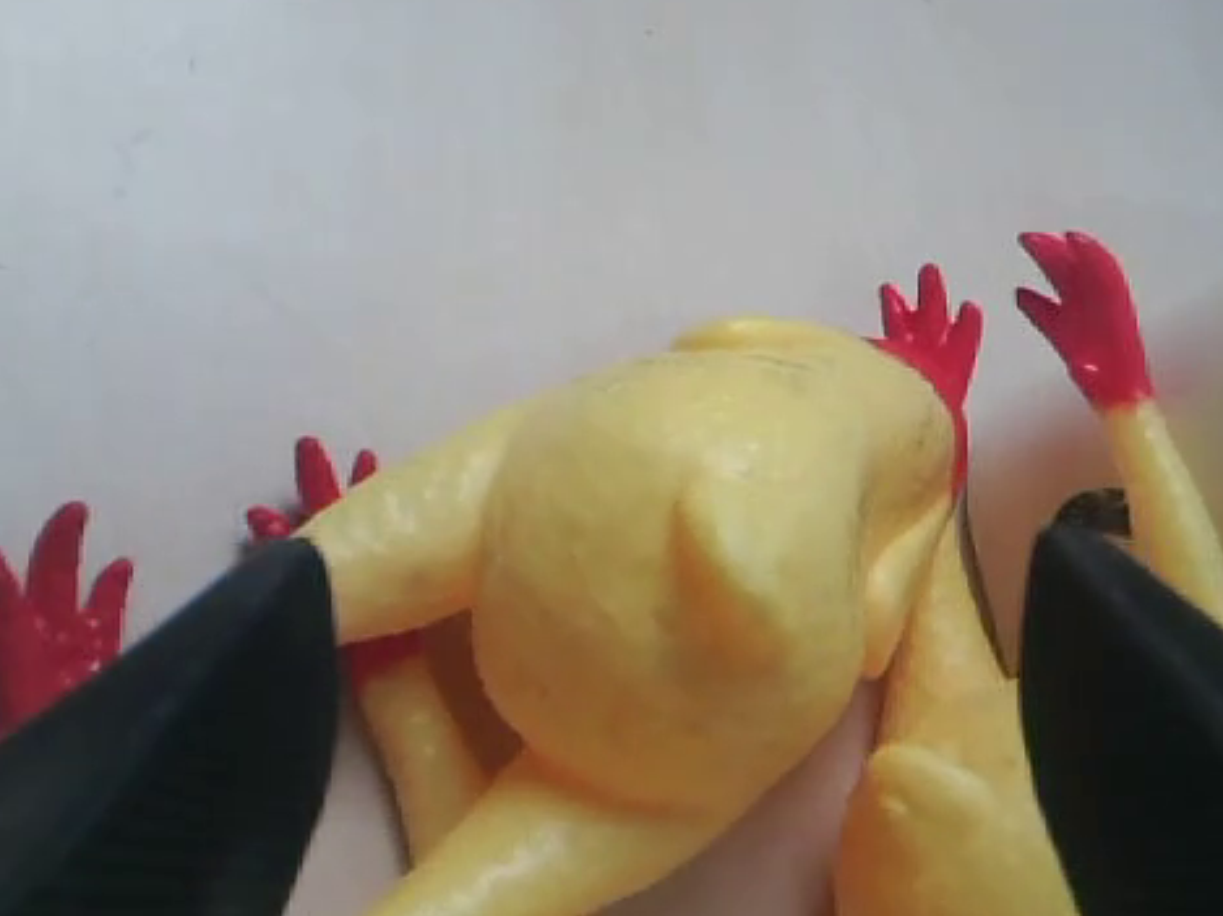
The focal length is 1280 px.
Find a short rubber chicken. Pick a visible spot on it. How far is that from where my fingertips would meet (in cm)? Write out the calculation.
Where the fingertips would meet: pixel (675, 623), depth: about 12.0 cm
Short rubber chicken: pixel (681, 544), depth: about 19.4 cm
Ahead = object depth - fingertip depth = 19.4 - 12.0 = 7.4 cm
Right of the fingertips: about 0.1 cm
Down from the fingertips: about 0.8 cm
Straight-line distance = sqrt(ahead^2 + right^2 + down^2) = sqrt(7.4^2 + 0.1^2 + 0.8^2) = 7.4 cm
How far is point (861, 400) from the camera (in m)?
0.241
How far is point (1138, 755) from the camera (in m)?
0.095
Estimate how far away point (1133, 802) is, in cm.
9.7
